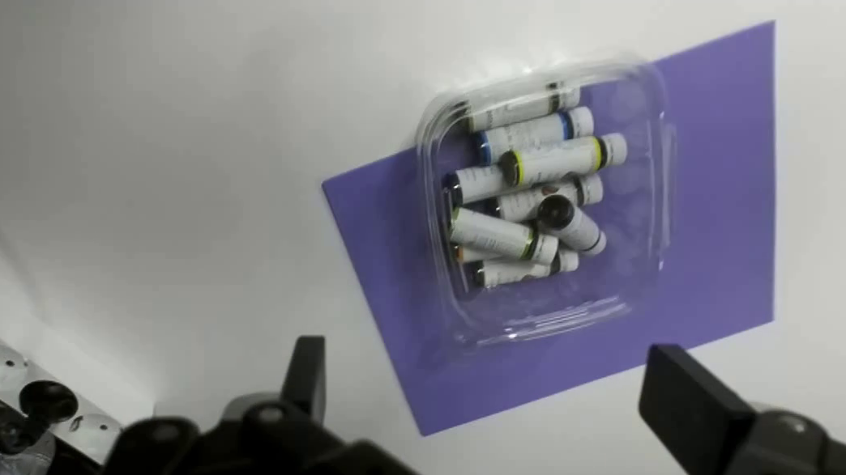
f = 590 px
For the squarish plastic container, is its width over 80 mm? yes
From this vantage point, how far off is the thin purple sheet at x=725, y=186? 460 mm
